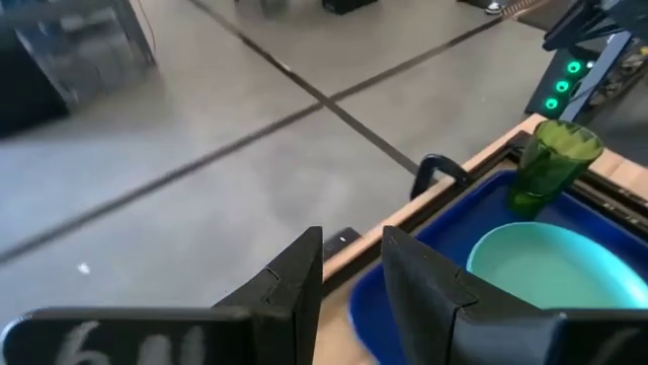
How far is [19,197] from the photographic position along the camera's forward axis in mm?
1761

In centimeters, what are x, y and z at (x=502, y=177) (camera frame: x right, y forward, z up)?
(33.4, 61.6, 1.4)

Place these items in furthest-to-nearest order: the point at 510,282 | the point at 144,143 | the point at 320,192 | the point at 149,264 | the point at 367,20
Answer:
the point at 367,20
the point at 144,143
the point at 320,192
the point at 149,264
the point at 510,282

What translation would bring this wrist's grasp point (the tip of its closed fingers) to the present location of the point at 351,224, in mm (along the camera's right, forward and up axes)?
(115, 1489, -171)

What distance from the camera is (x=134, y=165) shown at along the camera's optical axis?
6.240 feet

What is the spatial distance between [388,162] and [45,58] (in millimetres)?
2538

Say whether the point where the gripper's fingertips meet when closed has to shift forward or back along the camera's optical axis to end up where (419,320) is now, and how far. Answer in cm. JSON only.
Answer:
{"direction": "back", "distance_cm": 3.4}

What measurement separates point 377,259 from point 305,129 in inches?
64.54

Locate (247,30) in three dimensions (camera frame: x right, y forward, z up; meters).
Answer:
(-0.724, 3.005, 1.422)

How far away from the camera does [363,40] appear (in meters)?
2.855

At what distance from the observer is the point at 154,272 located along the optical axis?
1458 mm

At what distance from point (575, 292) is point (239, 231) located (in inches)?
53.65

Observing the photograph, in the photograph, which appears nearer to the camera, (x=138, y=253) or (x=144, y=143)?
(x=138, y=253)

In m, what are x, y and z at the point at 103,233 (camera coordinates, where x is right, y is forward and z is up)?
(-1.095, 1.599, -0.238)

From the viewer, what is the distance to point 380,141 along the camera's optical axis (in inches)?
78.59

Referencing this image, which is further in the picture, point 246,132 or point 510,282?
point 246,132

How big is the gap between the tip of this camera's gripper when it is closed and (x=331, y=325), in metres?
0.395

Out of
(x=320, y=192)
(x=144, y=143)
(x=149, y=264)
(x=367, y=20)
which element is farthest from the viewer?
(x=367, y=20)

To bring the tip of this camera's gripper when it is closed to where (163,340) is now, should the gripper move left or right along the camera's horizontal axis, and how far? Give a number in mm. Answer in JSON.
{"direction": "left", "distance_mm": 28}

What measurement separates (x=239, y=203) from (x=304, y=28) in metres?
2.040

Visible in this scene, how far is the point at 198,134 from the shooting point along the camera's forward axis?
2074 millimetres

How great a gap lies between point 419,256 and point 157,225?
5.828ft

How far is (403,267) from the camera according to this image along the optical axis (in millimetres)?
84

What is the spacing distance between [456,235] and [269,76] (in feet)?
7.355

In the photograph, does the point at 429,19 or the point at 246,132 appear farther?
the point at 429,19

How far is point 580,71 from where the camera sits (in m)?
1.743

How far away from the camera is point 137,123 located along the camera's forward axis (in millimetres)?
2163
